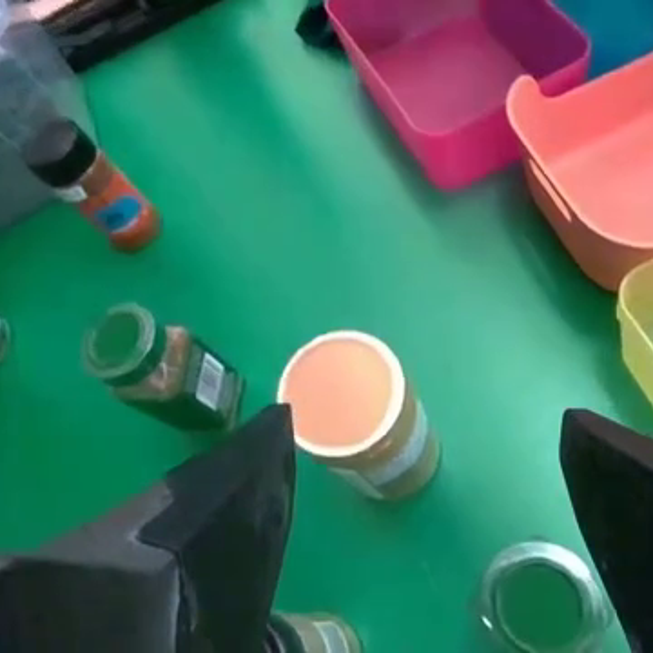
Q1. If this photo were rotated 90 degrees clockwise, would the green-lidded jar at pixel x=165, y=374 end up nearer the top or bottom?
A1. top

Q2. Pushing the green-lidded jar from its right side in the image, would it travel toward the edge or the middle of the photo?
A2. the edge

